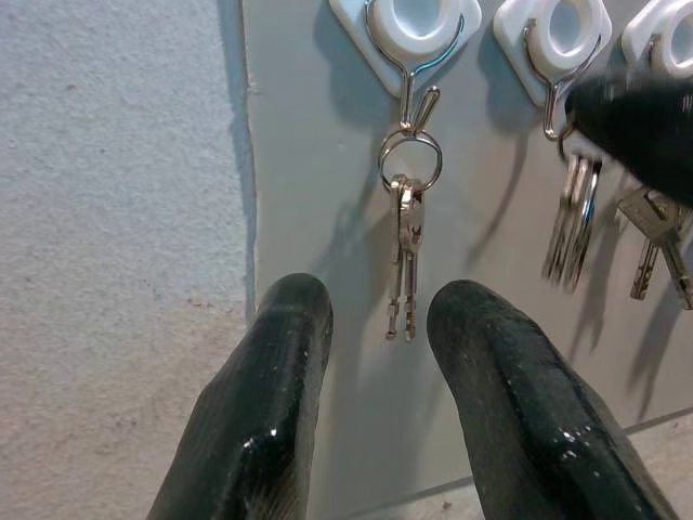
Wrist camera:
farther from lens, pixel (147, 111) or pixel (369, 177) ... pixel (369, 177)
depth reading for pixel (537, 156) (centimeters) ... 17.1
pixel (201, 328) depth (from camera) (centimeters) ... 15.3
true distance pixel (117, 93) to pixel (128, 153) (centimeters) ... 1.7
